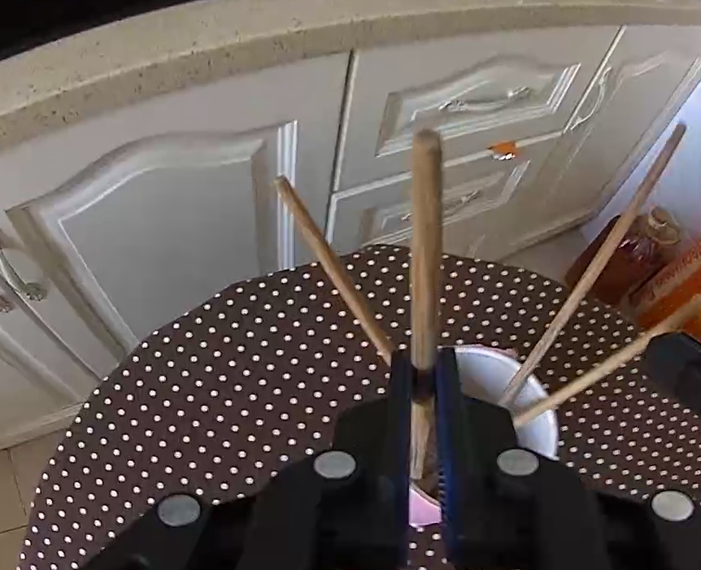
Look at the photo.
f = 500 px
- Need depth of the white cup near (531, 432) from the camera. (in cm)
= 21.5
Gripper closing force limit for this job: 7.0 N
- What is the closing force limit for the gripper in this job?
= The closing force limit is 7.0 N.
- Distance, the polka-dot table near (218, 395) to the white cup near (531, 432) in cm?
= 19.1
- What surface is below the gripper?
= It is a table covered in dark brown cloth with white dots.
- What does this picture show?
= A robot-style gripper is holding a wooden stick at a cup in a room with white cabinets.
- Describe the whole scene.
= A black gripper holds a wooden stick over a white and pink cup, and more wooden sticks lean out around it. The cup is on a round table with a dark polka-dot cover. Behind the table are white cabinets under a speckled beige countertop, with a bottle of reddish liquid on the floor to the right.
